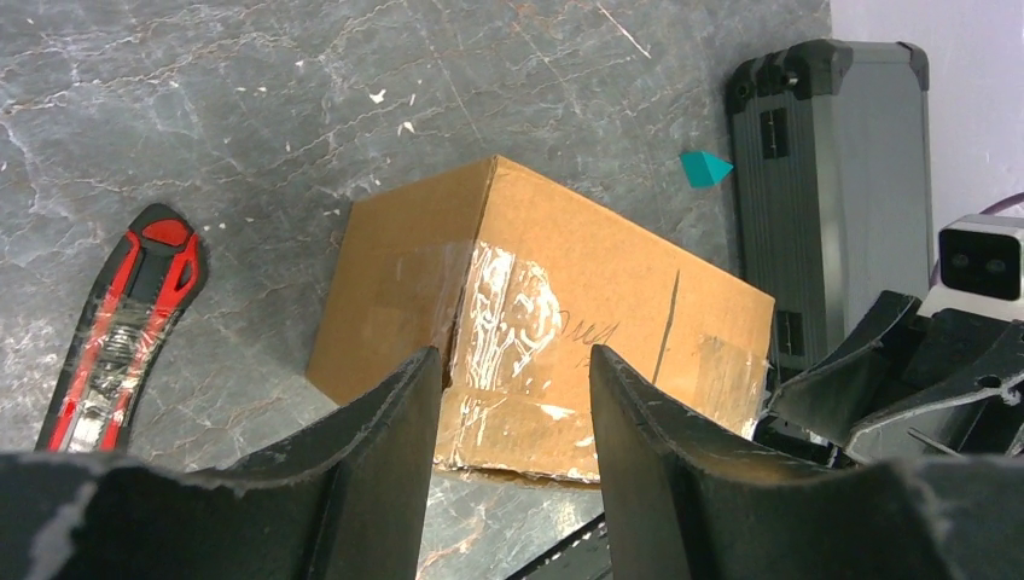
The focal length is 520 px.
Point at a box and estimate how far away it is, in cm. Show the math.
Location: (495, 271)
Edges: (510, 470), (586, 198)
Size in the image = √((586 - 510)² + (470 - 198)²) = 282 px
Actual size ≈ 10.8 cm
Depth = focal length · actual size / size in the image = 520 · 10.8 / 282 = 19.9 cm
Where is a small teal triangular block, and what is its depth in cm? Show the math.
Location: (705, 168)
Edges: (685, 171), (732, 166)
Size in the image = √((732 - 685)² + (171 - 166)²) = 47 px
Actual size ≈ 4.3 cm
Depth = focal length · actual size / size in the image = 520 · 4.3 / 47 = 47.6 cm
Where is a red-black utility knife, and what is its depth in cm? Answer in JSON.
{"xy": [151, 278], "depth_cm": 24.5}
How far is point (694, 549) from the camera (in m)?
0.061
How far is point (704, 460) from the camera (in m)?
0.071
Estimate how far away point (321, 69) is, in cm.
29.9
